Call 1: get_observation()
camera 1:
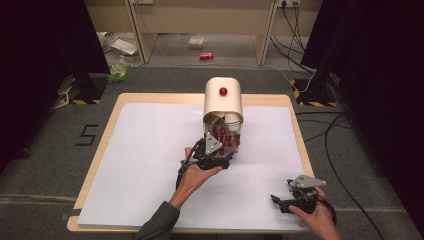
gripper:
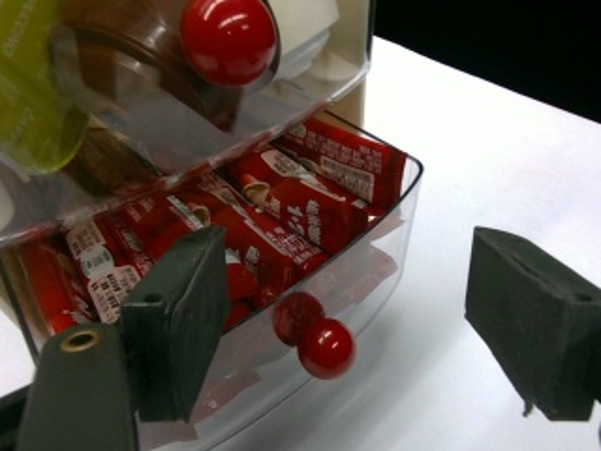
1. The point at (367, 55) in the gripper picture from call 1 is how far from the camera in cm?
13.1 centimetres
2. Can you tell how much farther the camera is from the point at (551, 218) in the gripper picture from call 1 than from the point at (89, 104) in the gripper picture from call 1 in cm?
13.7 centimetres
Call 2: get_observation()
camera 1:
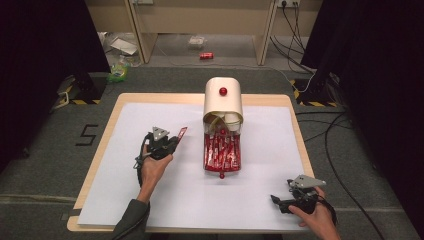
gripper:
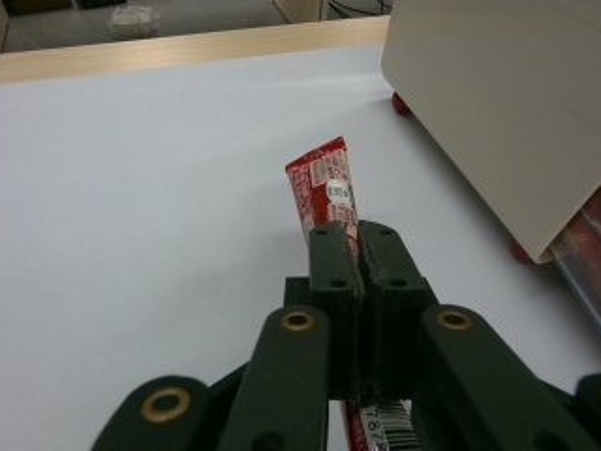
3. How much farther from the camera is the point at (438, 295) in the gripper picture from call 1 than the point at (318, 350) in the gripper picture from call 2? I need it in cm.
13.2 centimetres
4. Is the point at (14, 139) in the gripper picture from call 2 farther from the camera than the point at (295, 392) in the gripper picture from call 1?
yes
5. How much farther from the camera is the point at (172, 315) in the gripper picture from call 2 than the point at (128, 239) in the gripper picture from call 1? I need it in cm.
2.9 centimetres
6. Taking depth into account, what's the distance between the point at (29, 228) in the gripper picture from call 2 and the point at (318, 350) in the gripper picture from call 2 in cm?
18.2 centimetres
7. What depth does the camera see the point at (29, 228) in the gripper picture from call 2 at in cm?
19.2 centimetres
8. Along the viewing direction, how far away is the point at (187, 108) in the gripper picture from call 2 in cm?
25.7 centimetres
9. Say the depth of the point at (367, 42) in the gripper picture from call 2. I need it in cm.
35.3 centimetres
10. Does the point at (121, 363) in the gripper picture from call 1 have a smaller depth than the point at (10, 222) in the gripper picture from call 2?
yes
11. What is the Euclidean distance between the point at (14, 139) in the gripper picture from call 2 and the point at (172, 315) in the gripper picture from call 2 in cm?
15.0 centimetres
